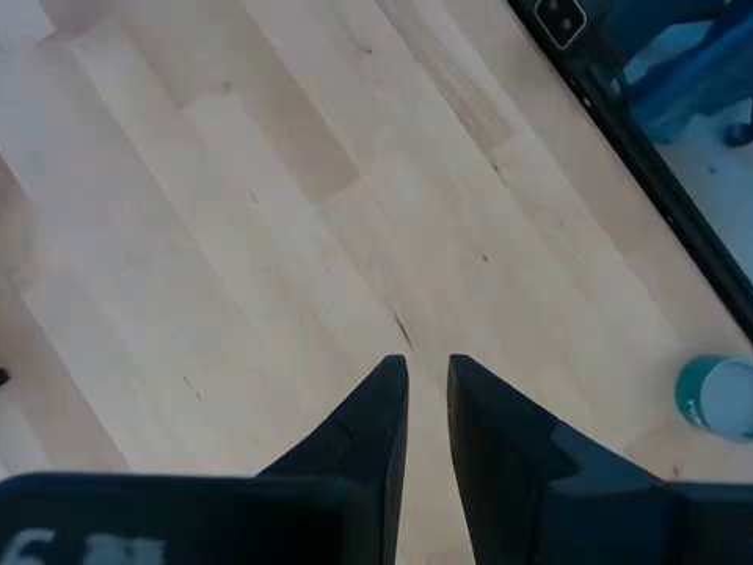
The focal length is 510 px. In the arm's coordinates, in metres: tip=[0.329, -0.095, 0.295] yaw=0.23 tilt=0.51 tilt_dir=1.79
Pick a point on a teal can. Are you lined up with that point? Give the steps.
Teal can: pixel (728, 391)
Spot straight below the gripper: (389, 373)
Offset right in the picture ≈ 0.259 m
Offset up in the picture ≈ -0.014 m
Picture right, in the arm's axes = (cos(yaw), sin(yaw)) = (cos(0.23), sin(0.23)) = (0.974, 0.228)
Picture up, in the arm's axes = (-sin(yaw), cos(yaw)) = (-0.228, 0.974)
Move = offset right · picture right + offset up · picture up = 0.259 · (0.974, 0.228) + (-0.014) · (-0.228, 0.974) = (0.255, 0.045) m
Goal = tip + move = (0.329, -0.095) + (0.255, 0.045) = (0.584, -0.050) m
Distance to move = √(0.255² + 0.045²) = 0.259 m
Lined up (within 0.02 m)? 0.259 ≥ 0.02, so no
